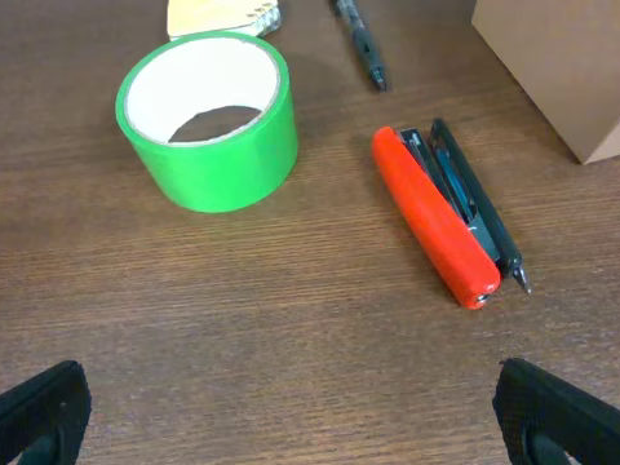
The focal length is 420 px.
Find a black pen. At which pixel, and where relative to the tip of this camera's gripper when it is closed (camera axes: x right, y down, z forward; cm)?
(478,200), offset (8.5, -4.9, 11.0)

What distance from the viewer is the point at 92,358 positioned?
0.195 m

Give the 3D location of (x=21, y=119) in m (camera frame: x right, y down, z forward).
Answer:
(-0.198, -0.078, 0.280)

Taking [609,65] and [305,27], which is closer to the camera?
[609,65]

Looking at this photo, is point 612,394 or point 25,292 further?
point 25,292

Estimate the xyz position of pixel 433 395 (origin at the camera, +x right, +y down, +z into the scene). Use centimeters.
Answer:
(5.2, 6.9, 17.8)

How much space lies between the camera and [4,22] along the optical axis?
0.340 m

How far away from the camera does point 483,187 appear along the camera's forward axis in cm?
22.7

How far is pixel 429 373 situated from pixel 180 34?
0.863 ft

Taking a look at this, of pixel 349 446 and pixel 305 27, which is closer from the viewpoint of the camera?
pixel 349 446

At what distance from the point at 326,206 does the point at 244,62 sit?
0.094 metres

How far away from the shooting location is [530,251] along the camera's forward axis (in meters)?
0.207

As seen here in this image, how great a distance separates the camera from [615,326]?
187 mm

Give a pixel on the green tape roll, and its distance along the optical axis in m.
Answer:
[211, 119], 0.266 m

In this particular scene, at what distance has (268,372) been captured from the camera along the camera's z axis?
0.612 feet

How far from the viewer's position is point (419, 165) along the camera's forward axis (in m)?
0.215

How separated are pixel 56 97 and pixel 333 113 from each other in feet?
0.644

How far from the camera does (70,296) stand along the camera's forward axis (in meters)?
0.211

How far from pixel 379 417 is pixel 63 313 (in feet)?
0.527
